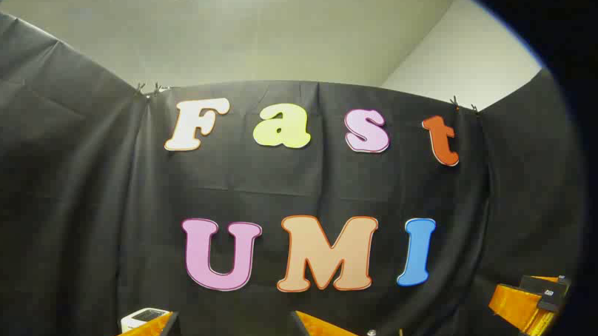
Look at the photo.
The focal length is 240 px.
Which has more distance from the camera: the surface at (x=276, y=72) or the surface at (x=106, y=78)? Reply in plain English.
The farther one is the surface at (x=276, y=72).
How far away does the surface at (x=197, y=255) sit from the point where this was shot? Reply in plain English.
Its depth is about 0.749 meters.
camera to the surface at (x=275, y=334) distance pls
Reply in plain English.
0.665 meters, roughly.
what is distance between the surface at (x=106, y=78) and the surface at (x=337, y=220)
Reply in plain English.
They're about 1.230 meters apart.
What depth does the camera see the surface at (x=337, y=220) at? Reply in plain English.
Roughly 0.830 meters from the viewpoint.
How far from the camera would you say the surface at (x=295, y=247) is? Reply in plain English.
0.776 meters, roughly.
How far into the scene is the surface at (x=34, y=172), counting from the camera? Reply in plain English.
That's 0.385 meters.
